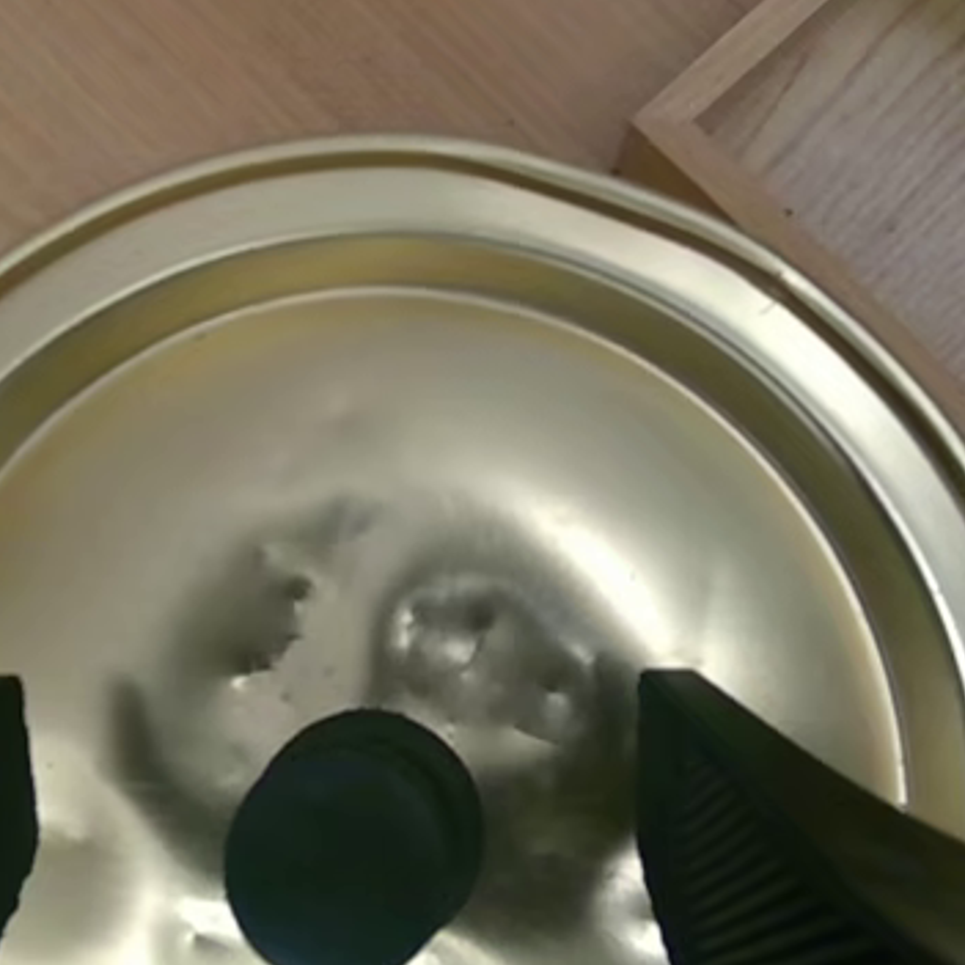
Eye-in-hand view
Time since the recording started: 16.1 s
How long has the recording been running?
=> It has been running for 16.1 seconds.
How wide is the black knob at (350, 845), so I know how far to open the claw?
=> 3.1 centimeters
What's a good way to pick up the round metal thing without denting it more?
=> Grip it by the black knob and lift gently, without pressing on the thin metal.
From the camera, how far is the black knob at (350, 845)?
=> 10.6 centimeters
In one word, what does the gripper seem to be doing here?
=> Grasping
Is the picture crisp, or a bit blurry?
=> A bit soft and blurry.
